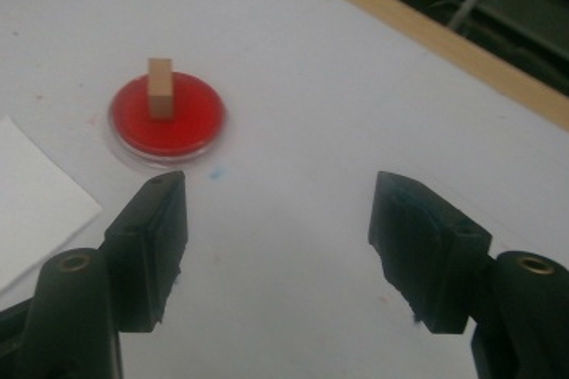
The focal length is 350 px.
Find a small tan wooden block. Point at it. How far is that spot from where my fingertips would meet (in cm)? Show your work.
Where the fingertips would meet: at (279, 207), depth ≈ 11.2 cm
Small tan wooden block: at (159, 93), depth ≈ 21.6 cm
Forward = object depth - fingertip depth = 21.6 - 11.2 = 10.4 cm
Right of the fingertips ≈ -6.7 cm
Down from the fingertips ≈ -6.4 cm
Straight-line distance = √(forward² + right² + down²) = √(10.4² + (-6.7)² + (-6.4)²) = 13.9 cm
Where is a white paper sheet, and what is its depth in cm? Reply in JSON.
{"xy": [2, 207], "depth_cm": 20.0}
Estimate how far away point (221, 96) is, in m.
0.273
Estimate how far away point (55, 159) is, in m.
0.222
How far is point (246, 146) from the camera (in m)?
0.252
